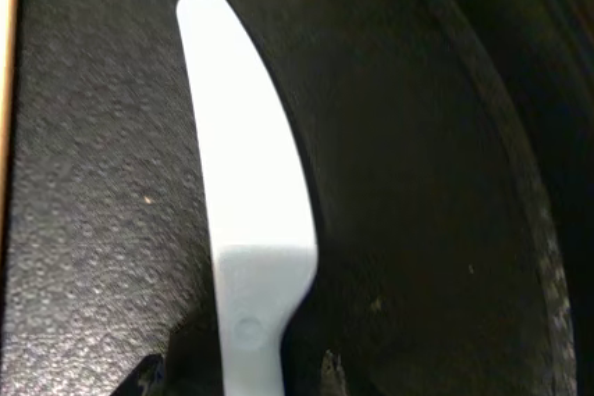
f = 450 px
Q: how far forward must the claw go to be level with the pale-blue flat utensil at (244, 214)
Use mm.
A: The pale-blue flat utensil at (244, 214): 19 mm.
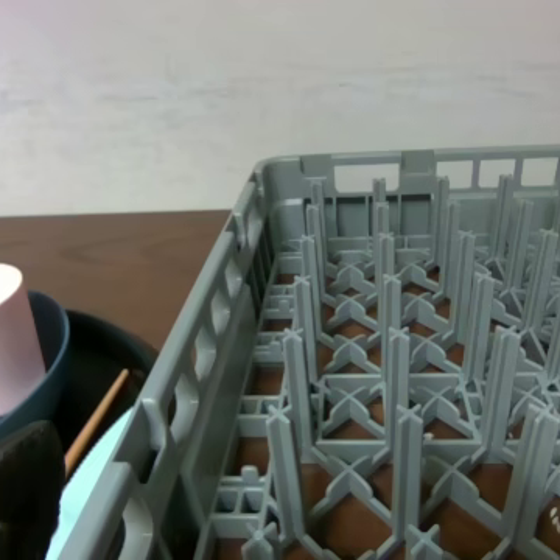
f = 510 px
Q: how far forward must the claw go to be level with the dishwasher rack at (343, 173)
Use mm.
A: The dishwasher rack at (343, 173): 419 mm.
